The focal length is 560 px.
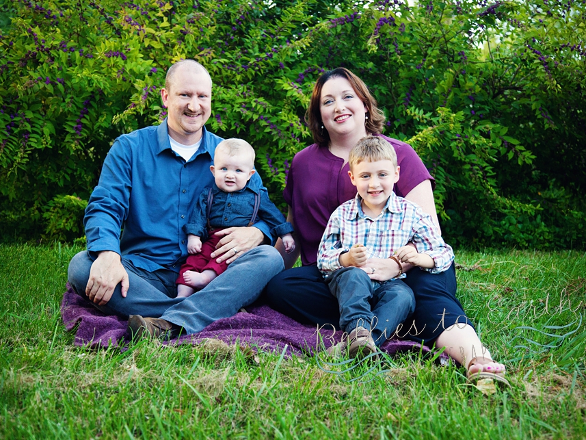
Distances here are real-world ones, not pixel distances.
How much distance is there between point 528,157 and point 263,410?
4440 mm

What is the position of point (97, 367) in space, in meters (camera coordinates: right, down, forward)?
(-0.77, 0.58, 2.19)

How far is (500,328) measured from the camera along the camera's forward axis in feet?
9.31

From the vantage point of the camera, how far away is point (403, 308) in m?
2.68

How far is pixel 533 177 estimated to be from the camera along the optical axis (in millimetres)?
5923

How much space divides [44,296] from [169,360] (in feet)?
4.68

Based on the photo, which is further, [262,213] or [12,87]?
[12,87]

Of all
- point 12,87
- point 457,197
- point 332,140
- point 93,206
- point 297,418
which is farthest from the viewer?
point 457,197

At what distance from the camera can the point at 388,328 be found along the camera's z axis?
8.49 feet

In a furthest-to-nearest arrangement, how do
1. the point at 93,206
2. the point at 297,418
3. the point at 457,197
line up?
the point at 457,197, the point at 93,206, the point at 297,418

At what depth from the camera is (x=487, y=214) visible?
18.7 ft

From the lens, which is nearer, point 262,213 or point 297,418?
point 297,418

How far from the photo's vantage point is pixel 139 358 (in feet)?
7.55

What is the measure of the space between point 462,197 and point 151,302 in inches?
145

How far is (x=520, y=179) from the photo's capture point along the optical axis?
19.5ft

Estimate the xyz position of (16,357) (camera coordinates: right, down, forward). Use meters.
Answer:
(-1.12, 0.56, 2.26)

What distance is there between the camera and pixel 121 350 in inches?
95.4

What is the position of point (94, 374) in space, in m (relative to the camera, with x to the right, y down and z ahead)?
(-0.75, 0.58, 2.11)

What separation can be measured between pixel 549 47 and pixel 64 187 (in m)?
4.79

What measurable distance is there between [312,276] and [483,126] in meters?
2.95

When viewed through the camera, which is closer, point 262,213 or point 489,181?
point 262,213

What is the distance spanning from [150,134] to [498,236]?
3922mm

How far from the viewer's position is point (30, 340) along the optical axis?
258cm
